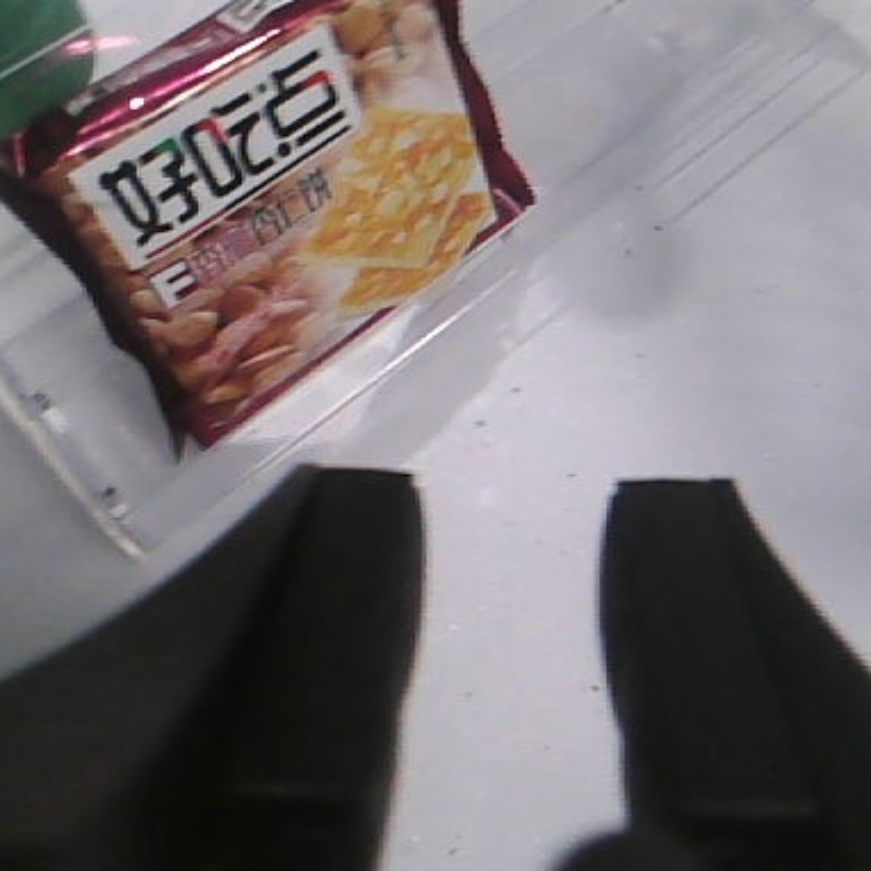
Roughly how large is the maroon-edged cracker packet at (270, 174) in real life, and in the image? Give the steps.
True span ≈ 13.6 cm
Edge pixels: (96, 302), (459, 37)
Span in pixels = √((459 − 96)² + (302 − 37)²) = 449 px
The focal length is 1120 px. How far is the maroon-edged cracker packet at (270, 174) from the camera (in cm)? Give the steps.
Depth = focal length × true span ÷ span in pixels = 1120 × 13.6 ÷ 449 = 33.9 cm
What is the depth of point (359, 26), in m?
0.32
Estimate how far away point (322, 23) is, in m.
0.31
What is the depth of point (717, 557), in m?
0.10
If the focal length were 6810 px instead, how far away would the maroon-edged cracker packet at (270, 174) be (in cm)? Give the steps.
Depth = focal length × true span ÷ span in pixels = 6810 × 13.6 ÷ 449 = 206.3 cm
